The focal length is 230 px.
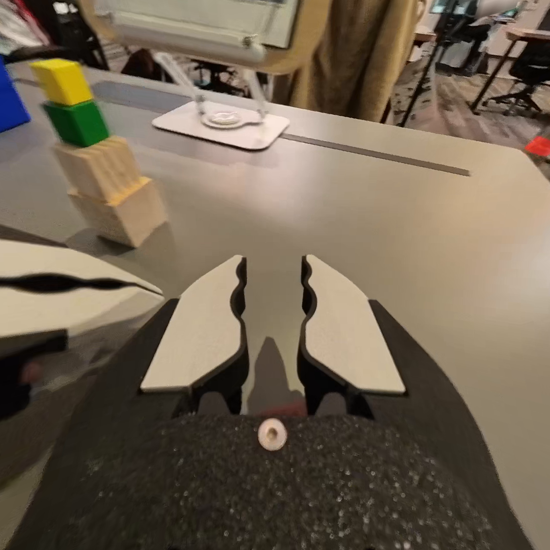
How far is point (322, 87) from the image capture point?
1.303 metres

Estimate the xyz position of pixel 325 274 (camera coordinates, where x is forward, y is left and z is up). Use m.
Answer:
(0.108, -0.024, 0.000)

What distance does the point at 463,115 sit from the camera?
2.992 m

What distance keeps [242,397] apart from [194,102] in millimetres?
592

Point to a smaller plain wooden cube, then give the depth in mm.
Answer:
[98,169], 182 mm

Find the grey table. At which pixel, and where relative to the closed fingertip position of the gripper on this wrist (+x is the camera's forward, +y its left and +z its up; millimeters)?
[357, 226], offset (139, -101, 50)

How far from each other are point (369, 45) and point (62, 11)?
7.407ft

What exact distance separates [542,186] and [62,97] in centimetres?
62.6

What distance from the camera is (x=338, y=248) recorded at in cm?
25.6

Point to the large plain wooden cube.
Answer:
(119, 214)

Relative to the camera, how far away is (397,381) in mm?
64

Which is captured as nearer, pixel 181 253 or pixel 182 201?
pixel 181 253

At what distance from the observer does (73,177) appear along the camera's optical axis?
0.629 feet

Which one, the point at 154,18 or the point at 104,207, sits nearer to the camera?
the point at 104,207

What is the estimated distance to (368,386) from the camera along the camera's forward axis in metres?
0.062

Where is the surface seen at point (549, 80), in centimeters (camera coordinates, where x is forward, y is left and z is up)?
(290.3, -345.8, 244.9)

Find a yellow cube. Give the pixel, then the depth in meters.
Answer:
(62, 82), 0.154 meters

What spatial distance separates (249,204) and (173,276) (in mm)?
135

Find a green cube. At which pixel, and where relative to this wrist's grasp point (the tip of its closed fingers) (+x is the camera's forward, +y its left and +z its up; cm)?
(77,123), offset (2.4, 14.3, 10.0)

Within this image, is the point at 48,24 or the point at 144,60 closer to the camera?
the point at 48,24

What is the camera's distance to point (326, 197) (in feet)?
1.044

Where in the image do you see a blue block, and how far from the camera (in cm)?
[9, 95], 36.0 cm

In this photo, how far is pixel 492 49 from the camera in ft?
14.117
